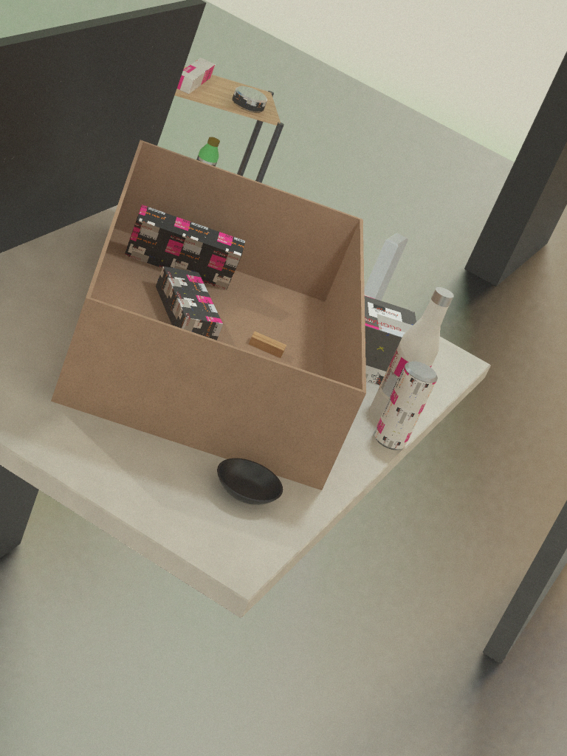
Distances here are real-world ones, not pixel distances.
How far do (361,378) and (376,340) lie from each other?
0.338 meters

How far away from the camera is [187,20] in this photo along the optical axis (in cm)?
269.5

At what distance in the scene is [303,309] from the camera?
2.611 metres

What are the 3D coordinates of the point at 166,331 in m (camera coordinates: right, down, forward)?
(-0.157, -0.062, 2.037)

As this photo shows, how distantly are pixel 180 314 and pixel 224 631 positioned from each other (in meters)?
1.154

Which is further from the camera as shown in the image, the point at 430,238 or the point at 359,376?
the point at 430,238

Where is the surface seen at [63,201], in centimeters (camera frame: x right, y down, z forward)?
(-38.1, -30.5, 263.6)

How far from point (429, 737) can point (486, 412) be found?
61.71 inches

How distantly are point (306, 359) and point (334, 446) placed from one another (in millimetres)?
371

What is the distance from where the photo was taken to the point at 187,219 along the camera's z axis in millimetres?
2602

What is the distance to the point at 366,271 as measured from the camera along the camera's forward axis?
5.223 metres

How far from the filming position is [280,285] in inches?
104.56

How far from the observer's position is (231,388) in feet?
6.812

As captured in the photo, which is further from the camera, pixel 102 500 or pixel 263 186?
pixel 263 186

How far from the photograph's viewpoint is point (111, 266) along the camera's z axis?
2.490m

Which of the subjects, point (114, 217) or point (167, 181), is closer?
point (114, 217)

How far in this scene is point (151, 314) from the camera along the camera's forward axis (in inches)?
94.56
